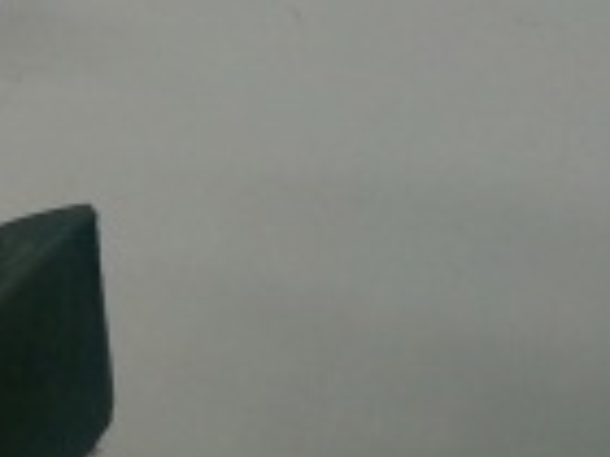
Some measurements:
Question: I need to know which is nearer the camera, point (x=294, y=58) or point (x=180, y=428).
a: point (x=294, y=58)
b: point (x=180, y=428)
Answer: b

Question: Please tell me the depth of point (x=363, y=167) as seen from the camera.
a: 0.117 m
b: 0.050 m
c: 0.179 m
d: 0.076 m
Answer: c

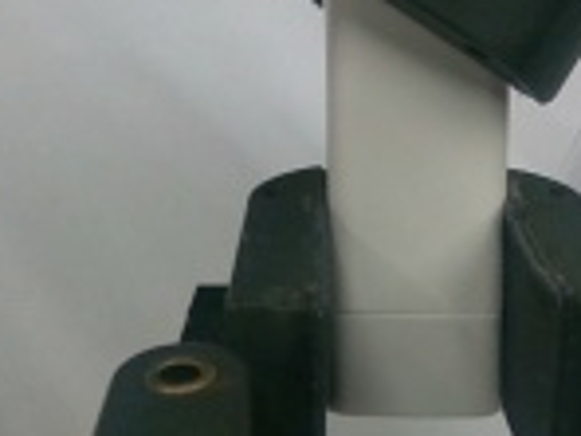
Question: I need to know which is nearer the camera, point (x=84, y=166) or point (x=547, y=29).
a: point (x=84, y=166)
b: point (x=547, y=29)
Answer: b

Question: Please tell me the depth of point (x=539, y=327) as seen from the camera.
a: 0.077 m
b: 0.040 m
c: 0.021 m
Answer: a

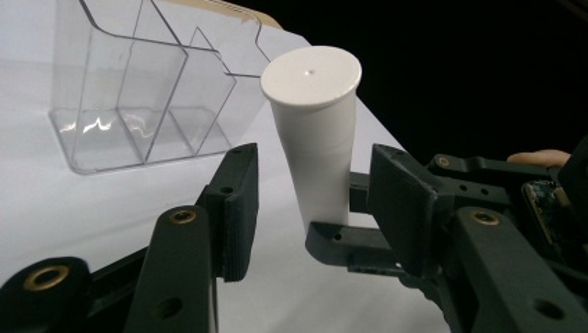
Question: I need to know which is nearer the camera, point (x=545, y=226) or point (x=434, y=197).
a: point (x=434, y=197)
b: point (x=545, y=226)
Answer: a

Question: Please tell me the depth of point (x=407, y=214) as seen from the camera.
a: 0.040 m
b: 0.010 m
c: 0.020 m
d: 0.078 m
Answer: d

